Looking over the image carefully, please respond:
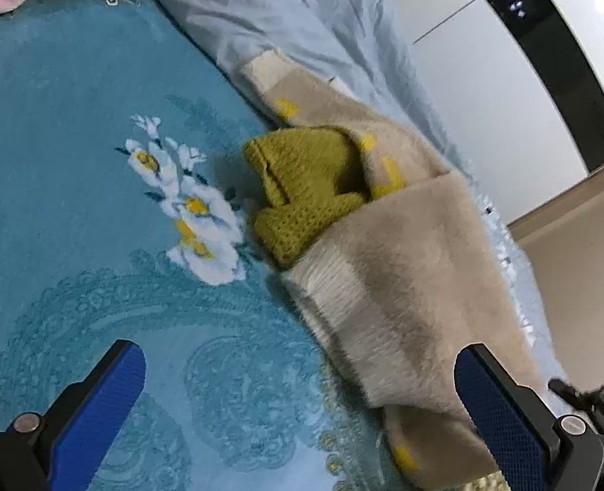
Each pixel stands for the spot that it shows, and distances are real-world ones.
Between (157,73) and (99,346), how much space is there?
32.6 centimetres

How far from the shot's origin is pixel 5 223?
0.659ft

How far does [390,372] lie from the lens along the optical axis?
1.178 ft

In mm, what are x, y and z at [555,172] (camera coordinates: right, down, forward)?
(1299, -359, 1567)

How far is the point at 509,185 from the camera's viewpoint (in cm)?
168.2

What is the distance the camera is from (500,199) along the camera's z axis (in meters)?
1.736

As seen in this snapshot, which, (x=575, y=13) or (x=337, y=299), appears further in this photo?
(x=575, y=13)

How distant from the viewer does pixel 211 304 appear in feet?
1.017

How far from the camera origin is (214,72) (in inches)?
18.84

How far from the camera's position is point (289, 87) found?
1.673ft

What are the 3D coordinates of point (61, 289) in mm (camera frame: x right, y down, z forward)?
(-165, 32, 218)

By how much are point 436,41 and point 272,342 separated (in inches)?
62.89

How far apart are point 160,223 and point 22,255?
12.9 centimetres

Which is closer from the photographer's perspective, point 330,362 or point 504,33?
point 330,362

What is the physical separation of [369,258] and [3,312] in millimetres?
327

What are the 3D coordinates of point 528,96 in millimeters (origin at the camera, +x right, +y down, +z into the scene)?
(1066, -687, 1419)

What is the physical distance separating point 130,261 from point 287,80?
37.0cm

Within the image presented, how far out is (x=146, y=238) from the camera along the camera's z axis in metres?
0.293

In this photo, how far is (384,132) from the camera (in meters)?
0.459

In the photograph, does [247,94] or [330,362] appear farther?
[247,94]

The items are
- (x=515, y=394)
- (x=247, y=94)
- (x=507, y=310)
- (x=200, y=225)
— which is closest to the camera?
(x=515, y=394)

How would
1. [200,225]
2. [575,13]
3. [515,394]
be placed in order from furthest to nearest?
[575,13]
[200,225]
[515,394]

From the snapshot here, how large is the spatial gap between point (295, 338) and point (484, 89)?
1.618 meters
